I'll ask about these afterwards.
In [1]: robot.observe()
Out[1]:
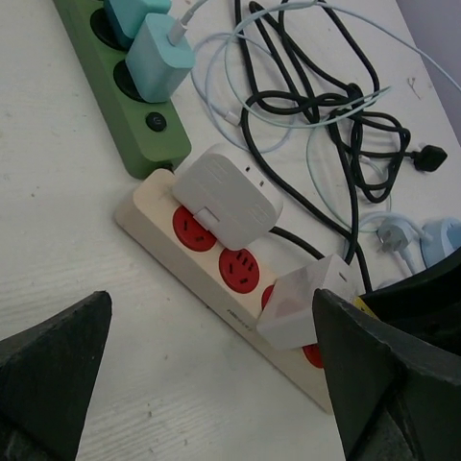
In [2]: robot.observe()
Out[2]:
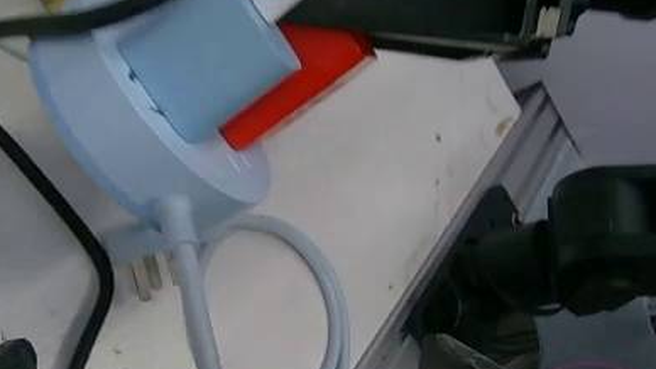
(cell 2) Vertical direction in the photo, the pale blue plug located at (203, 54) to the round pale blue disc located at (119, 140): down.
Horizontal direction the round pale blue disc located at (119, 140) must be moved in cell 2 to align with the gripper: right.
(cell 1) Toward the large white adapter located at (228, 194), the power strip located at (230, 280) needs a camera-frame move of 0.1 cm left, 5.7 cm up and 2.7 cm back.
